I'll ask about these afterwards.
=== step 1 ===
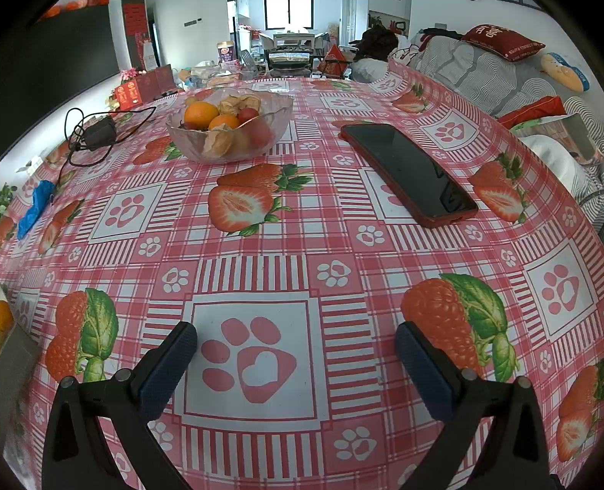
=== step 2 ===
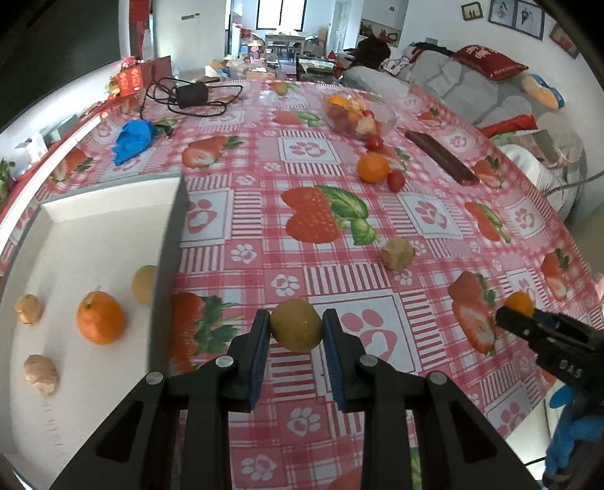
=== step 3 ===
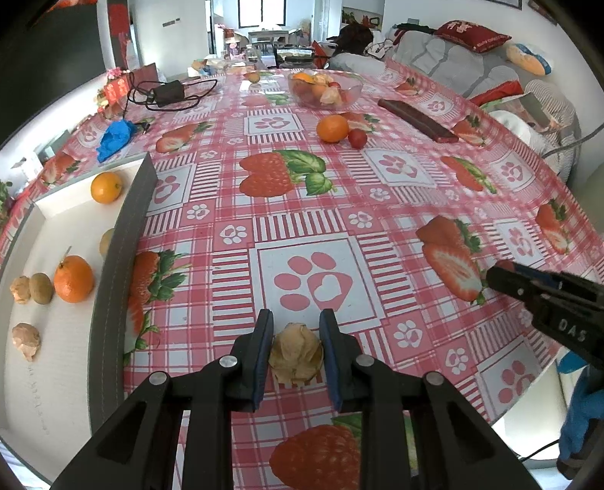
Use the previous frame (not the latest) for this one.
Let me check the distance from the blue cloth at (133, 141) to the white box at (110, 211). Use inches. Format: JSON {"answer_in": 6.4}
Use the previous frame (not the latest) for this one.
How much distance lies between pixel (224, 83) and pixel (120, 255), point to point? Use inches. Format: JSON {"answer_in": 21.9}
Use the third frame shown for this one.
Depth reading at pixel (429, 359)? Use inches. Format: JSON {"answer_in": 4.5}
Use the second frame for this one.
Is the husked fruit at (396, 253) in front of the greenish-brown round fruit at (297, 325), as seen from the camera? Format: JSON {"answer": false}
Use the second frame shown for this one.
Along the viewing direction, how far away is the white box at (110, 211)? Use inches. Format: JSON {"answer_in": 7.2}
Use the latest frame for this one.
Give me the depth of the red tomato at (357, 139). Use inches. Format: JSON {"answer_in": 9.5}
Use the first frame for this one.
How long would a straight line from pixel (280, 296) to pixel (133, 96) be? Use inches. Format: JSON {"answer_in": 101.5}
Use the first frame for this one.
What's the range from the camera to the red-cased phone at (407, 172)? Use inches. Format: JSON {"answer_in": 7.4}
